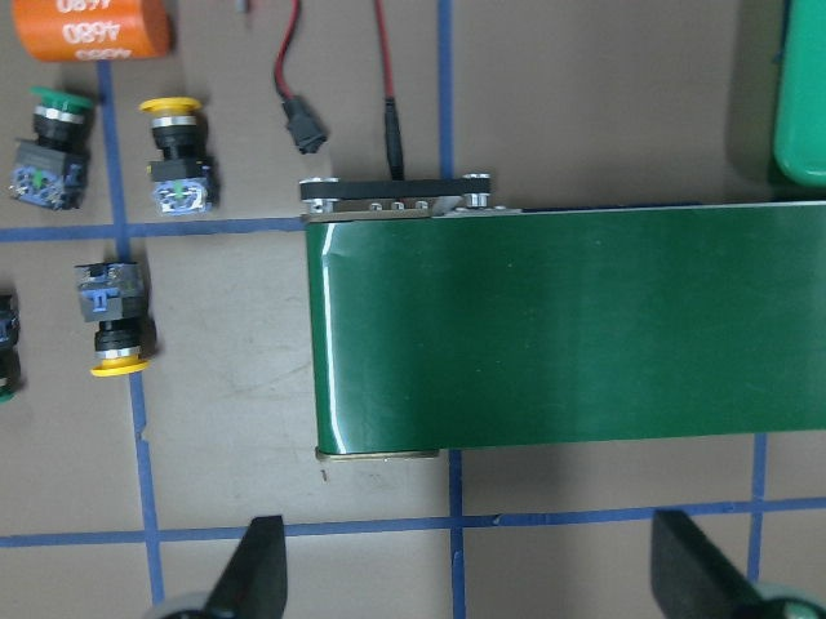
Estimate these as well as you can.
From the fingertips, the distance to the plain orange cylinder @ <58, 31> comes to 0.40 metres.
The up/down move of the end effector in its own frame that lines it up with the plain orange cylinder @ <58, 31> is 0.21 metres up.
